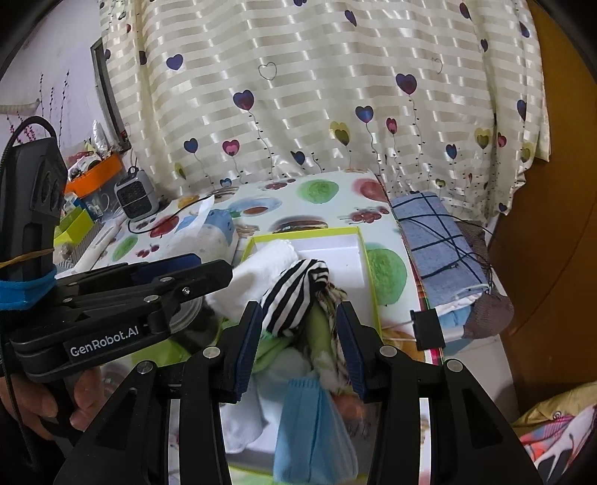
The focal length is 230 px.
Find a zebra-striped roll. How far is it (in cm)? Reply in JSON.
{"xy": [295, 295], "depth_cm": 18.1}
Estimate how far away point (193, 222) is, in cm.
29.1
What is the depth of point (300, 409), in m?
0.125
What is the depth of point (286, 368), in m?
0.160
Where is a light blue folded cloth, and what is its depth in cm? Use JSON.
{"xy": [310, 422], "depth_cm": 11.7}
